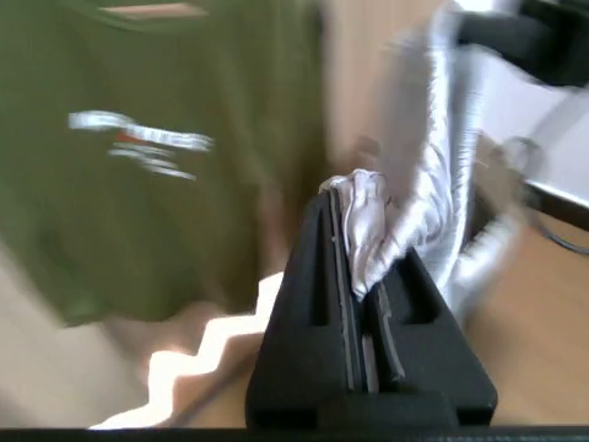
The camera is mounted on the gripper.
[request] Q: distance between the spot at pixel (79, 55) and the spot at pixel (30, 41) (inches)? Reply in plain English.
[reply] Just about 1.6 inches.
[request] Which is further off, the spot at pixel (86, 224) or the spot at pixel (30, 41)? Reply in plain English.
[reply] I'd go with the spot at pixel (86, 224).
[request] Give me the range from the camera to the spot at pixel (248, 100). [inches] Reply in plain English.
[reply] About 16.0 inches.
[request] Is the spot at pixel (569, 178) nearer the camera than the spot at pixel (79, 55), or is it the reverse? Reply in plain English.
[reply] The spot at pixel (79, 55) is in front.
